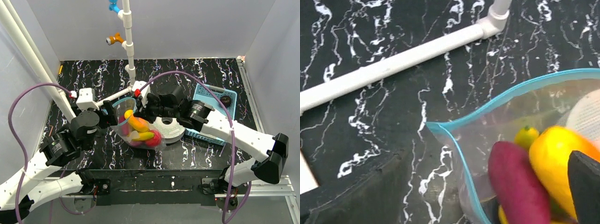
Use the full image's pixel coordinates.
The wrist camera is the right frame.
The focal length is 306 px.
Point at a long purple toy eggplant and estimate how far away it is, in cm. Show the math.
Position in the image: (521, 196)
Opposite edges: (502, 208), (545, 190)
Span in pixels = √((545 − 502)² + (208 − 190)²) = 47 px
Real span ≈ 4.4 cm
Depth = focal length × real span ÷ span in pixels = 306 × 4.4 ÷ 47 = 28.6 cm
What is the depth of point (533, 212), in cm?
26.5
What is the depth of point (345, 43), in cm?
47.7
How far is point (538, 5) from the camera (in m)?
0.587
